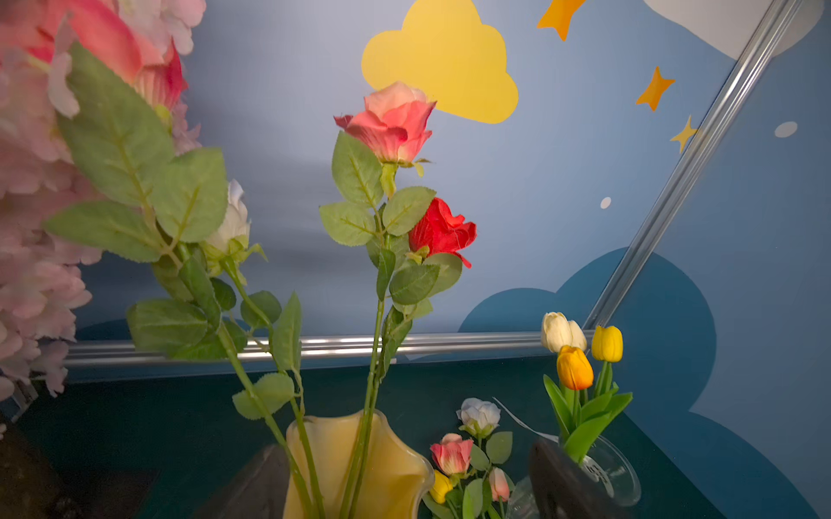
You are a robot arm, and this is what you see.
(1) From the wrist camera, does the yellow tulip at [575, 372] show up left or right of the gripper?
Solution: Right, as far as I can tell.
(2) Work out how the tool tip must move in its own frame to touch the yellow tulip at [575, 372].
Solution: Move the gripper 16.7 centimeters to the right, 12.5 centimeters down and 15.8 centimeters forward.
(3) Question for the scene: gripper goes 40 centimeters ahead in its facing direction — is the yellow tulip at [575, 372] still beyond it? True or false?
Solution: false
